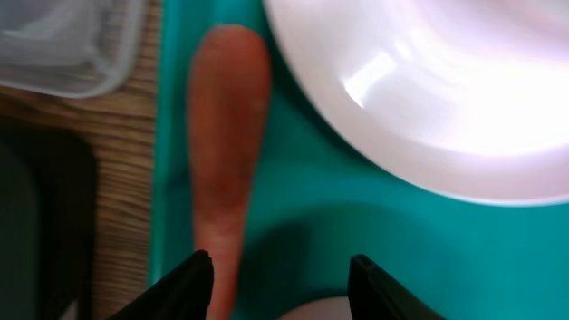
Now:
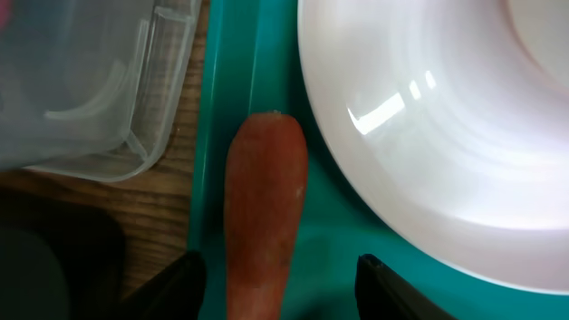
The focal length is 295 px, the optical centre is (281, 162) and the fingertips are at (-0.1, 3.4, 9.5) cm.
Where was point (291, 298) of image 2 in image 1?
[258, 216]
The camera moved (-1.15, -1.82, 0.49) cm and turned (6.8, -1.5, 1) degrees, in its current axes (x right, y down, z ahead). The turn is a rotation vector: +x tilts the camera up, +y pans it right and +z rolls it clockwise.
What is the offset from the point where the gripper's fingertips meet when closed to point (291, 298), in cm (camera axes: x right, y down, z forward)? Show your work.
Match in image 1: (258, 216)
Lens distortion: small
Without the rotation = (258, 216) rotated by (-6.8, 1.5, -1) degrees = (266, 253)
Disparity in y = 253 − 298 = -45 px
Pixels from centre = 253 − 162 = 91 px
Depth = (focal length × move down − pixels from centre × move ahead) / disparity = (295 × (-1.82) − 91 × 0.49) / (-45) = (-536.9 − 44.59) / (-45) = -581.49 / (-45) = 12.9 cm
Right of the camera = (x − centre x) × depth / focal length = (291 − 281) × 12.9 / 295 = 0.4 cm
Down from the camera = (y − centre y) × depth / focal length = (298 − 162) × 12.9 / 295 = 5.9 cm
Offset = (right, down, depth) − fingertips = (0.4, 5.9, 12.9) − (-0.1, 3.4, 9.5) = (0.5, 2.5, 3.4) cm
If I closed now, would that point be between the fingertips? no
